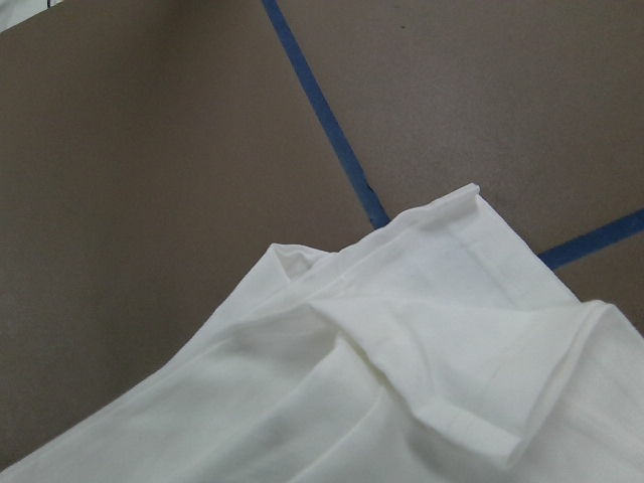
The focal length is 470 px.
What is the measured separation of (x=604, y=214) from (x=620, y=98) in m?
0.07

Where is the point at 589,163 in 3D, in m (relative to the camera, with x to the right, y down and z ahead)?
(0.139, -0.040, 0.243)

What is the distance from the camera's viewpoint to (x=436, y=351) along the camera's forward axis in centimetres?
21.8

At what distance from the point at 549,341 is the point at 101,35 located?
406mm

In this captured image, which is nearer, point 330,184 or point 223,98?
point 330,184

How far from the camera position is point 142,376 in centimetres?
25.2

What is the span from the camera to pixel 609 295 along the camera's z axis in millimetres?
213

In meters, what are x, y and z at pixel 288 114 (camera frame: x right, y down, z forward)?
(-0.023, -0.083, 0.307)

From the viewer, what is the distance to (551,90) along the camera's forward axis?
0.27 m

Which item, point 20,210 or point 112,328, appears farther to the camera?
point 20,210

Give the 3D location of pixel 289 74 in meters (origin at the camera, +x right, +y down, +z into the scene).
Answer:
(-0.023, -0.114, 0.321)

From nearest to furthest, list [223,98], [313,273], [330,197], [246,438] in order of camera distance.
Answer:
[246,438]
[313,273]
[330,197]
[223,98]

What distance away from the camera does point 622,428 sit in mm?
189

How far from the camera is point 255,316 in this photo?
24.8 cm

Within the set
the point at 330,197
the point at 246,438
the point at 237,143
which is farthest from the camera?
the point at 237,143

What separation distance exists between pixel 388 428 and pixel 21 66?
41.9cm

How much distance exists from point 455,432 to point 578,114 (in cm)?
18.3

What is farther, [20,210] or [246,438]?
[20,210]

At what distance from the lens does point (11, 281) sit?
30.1 centimetres

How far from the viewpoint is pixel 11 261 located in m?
0.31

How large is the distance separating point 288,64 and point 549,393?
0.26 m

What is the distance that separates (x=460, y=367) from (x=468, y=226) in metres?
0.07

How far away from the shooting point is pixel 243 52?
0.34 m
